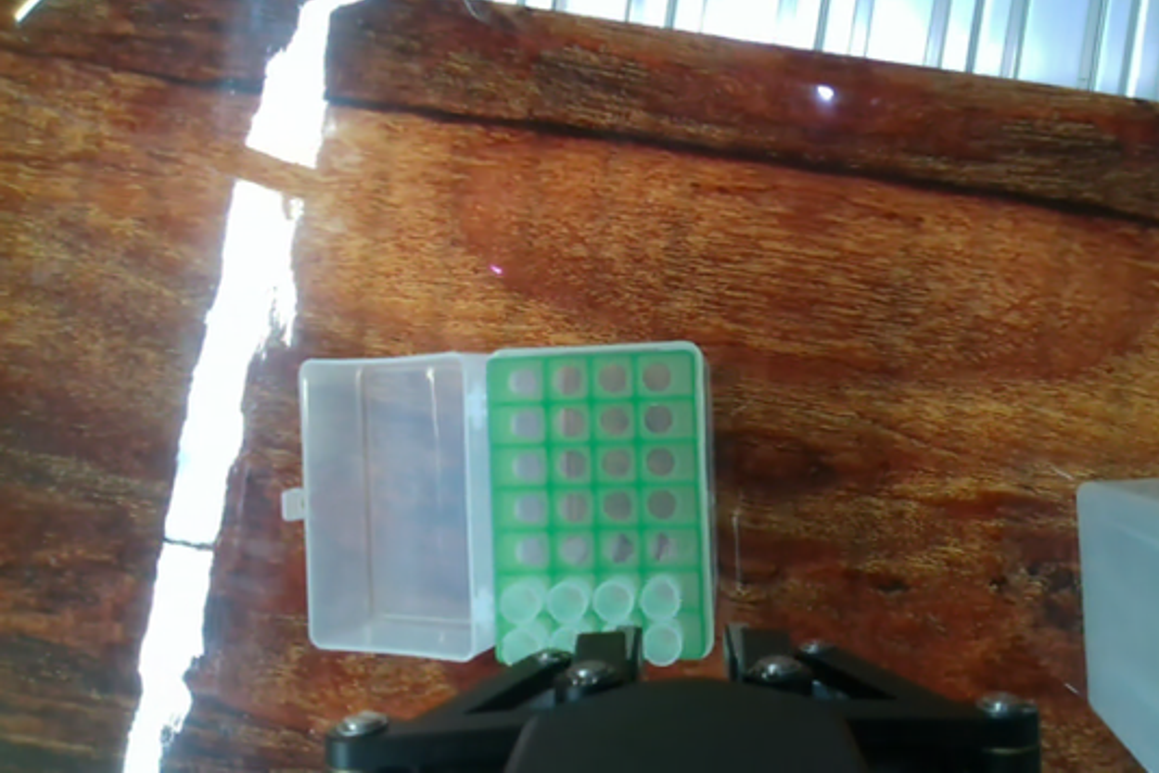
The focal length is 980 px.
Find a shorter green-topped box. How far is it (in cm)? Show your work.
Location: (595, 407)
Opposite edges: (491, 510), (710, 501)
Size in pixels = √((710 − 491)² + (510 − 501)²) = 219 px
True size ≈ 8.6 cm
Depth = focal length × true size / size in pixels = 980 × 8.6 / 219 = 38.5 cm
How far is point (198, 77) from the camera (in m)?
0.528
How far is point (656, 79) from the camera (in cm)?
52.0
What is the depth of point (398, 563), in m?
0.470
